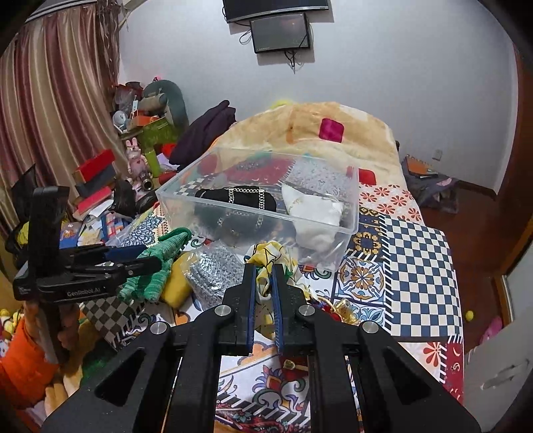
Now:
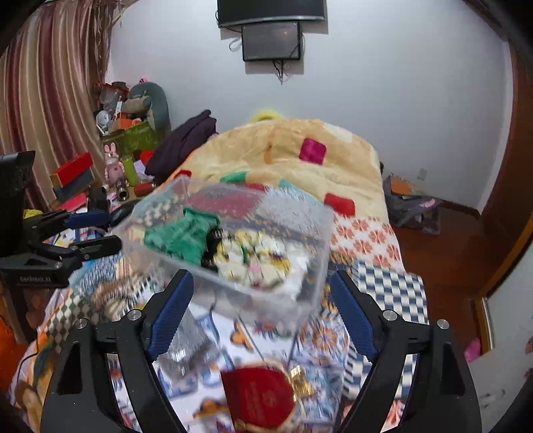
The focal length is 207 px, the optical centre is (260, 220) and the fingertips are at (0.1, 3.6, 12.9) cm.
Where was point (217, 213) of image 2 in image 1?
[250, 181]
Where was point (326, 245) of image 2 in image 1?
[355, 201]
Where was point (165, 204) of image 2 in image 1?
[198, 177]
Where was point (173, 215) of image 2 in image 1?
[207, 185]
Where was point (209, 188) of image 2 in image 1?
[239, 163]
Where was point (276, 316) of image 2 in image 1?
[316, 258]
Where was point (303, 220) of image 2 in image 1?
[329, 186]
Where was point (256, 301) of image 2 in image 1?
[297, 244]
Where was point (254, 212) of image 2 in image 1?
[284, 179]
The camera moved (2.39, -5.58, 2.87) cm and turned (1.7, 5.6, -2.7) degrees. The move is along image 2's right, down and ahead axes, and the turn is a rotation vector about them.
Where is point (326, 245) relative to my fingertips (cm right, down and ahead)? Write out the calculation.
Same point in image 1: (355, 201)
Lens distortion: too large to triangulate
Depth ≈ 22.0 cm
Right of the camera ≈ 7.4 cm
Down from the camera ≈ 2.7 cm
Offset = (right, down, depth) − fingertips = (7.4, 2.7, 22.0) − (0.1, 3.6, 12.9) = (7.3, -0.9, 9.1) cm
Would the fingertips close on that exact spot? no
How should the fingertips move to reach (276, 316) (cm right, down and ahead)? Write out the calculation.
Same point in image 1: (316, 258)
Lens distortion: too large to triangulate
Depth ≈ 19.3 cm
Right of the camera ≈ 1.6 cm
Down from the camera ≈ 9.8 cm
Offset = (right, down, depth) − fingertips = (1.6, 9.8, 19.3) − (0.1, 3.6, 12.9) = (1.5, 6.2, 6.4) cm
Would the fingertips close on that exact spot? no
